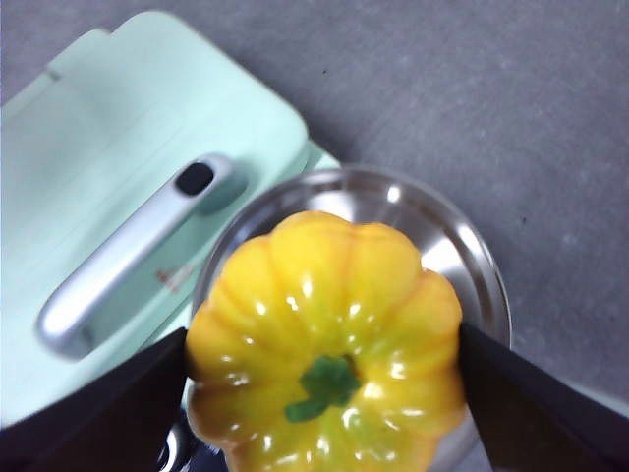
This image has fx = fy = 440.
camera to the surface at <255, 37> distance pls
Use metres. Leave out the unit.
0.424

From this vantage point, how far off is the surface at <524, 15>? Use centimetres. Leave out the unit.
44.4

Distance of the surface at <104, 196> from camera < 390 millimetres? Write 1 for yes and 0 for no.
1

